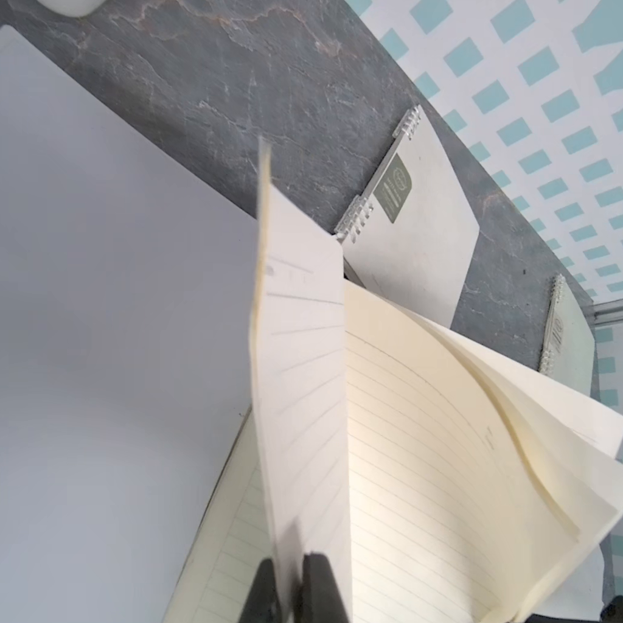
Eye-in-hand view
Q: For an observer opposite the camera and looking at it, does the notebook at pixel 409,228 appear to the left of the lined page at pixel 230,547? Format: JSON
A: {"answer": "yes"}
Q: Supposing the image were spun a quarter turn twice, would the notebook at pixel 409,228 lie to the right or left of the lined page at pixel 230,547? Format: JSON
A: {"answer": "left"}
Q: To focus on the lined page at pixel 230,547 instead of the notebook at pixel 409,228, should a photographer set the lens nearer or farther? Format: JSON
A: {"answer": "nearer"}
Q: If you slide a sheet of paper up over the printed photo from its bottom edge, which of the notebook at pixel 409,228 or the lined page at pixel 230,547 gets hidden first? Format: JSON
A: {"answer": "the lined page"}
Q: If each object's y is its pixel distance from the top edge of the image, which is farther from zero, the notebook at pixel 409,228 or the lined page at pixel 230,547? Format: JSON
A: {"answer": "the lined page"}
